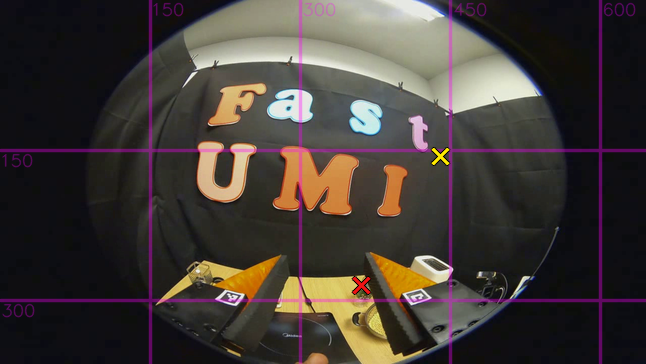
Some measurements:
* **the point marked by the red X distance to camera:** 441 millimeters
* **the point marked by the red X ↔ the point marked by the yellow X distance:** 1006 millimeters
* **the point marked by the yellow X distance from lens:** 879 millimeters
